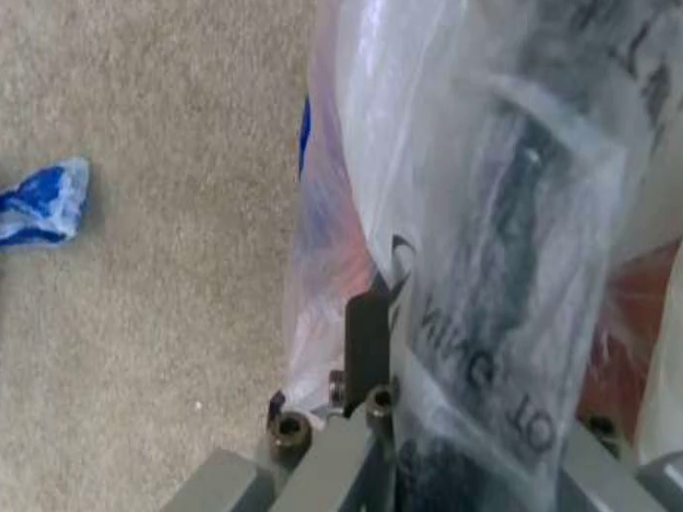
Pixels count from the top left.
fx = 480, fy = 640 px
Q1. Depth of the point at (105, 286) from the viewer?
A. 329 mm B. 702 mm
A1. A

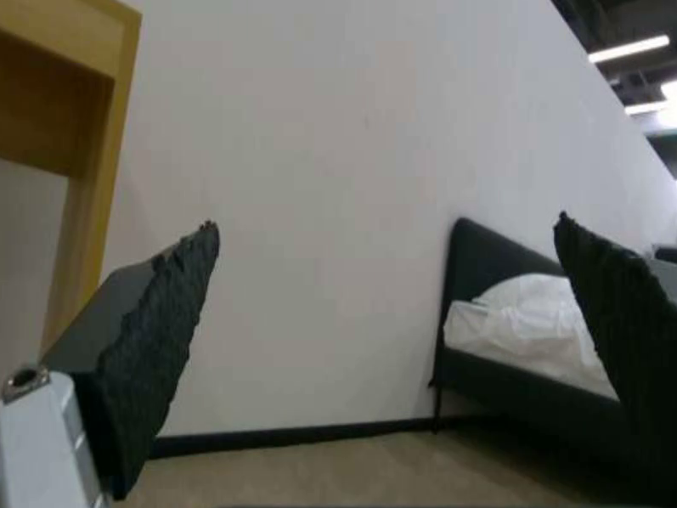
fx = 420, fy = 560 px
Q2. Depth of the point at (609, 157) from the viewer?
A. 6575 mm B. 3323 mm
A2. B

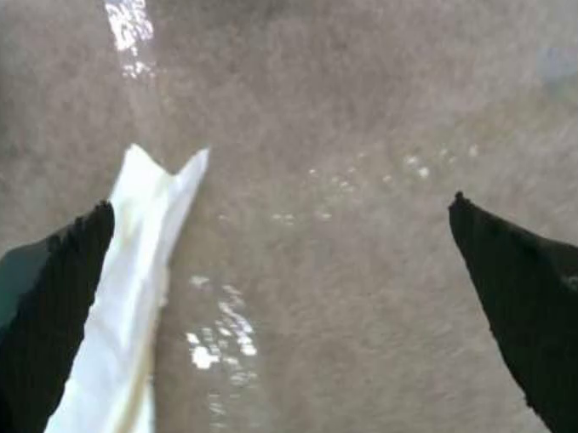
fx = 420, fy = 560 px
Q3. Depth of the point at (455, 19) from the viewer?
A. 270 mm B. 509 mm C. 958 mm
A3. B

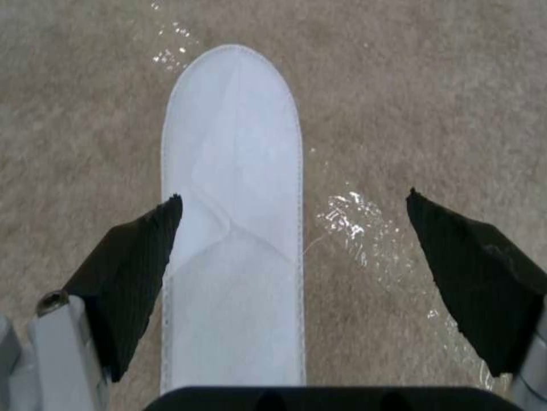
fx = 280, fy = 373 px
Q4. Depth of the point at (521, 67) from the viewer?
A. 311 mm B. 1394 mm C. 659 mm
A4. A

